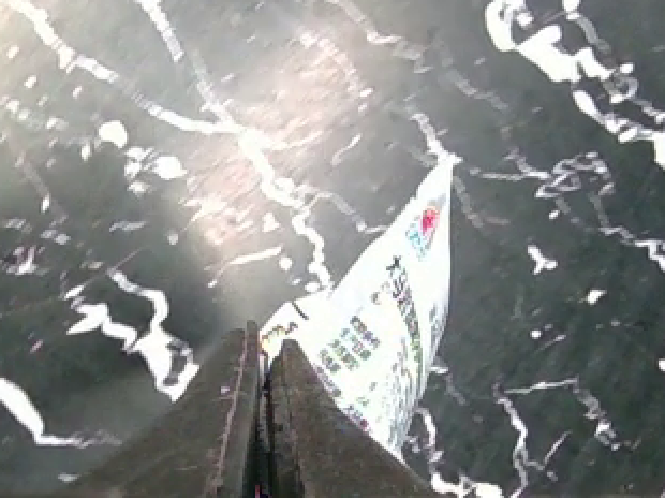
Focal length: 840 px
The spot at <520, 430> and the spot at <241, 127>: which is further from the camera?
the spot at <520, 430>
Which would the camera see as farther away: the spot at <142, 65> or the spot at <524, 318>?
the spot at <524, 318>
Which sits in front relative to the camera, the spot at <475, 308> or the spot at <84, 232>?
the spot at <84, 232>
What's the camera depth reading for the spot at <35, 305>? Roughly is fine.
about 27 cm
